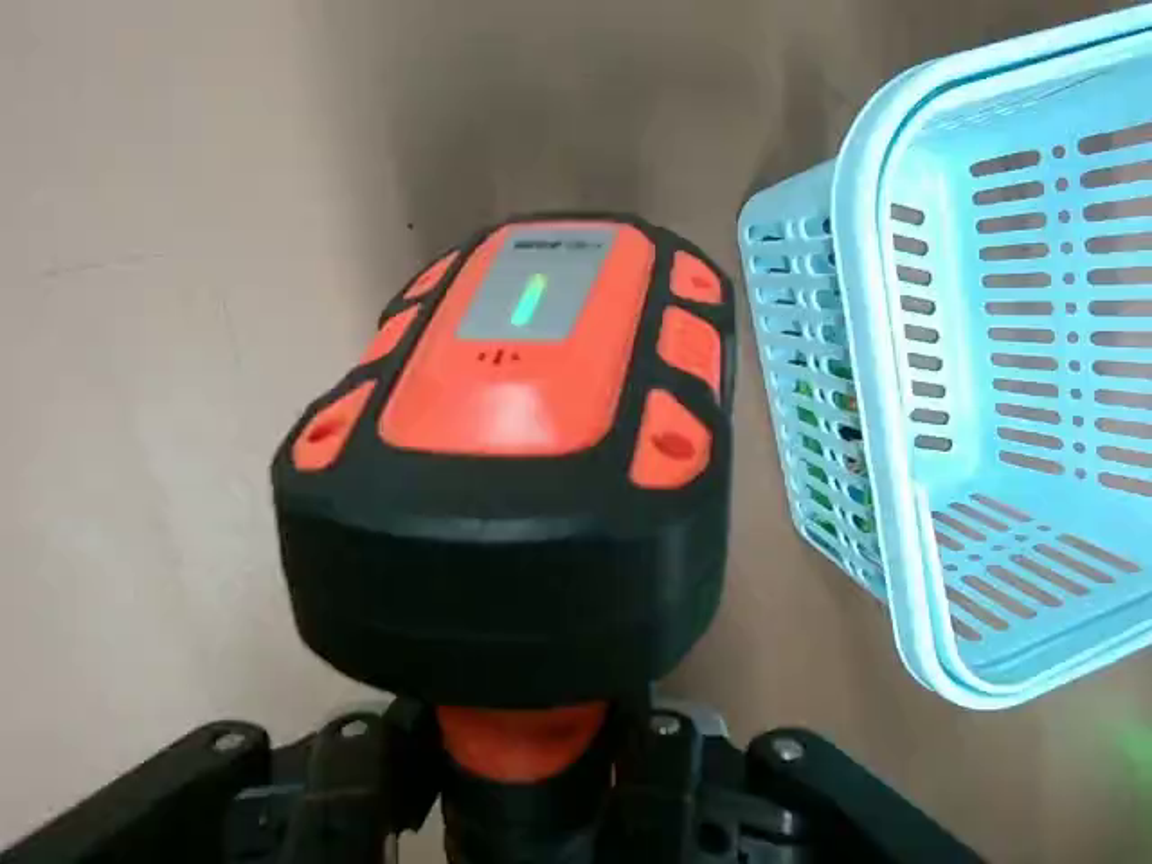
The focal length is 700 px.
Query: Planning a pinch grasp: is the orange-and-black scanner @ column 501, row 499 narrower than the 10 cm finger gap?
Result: yes
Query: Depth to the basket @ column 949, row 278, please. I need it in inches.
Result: I'd say 19.9 in.
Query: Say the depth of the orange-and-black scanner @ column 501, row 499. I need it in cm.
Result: I'd say 8.0 cm.
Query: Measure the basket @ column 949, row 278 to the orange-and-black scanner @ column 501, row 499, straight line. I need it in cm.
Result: About 52.4 cm apart.
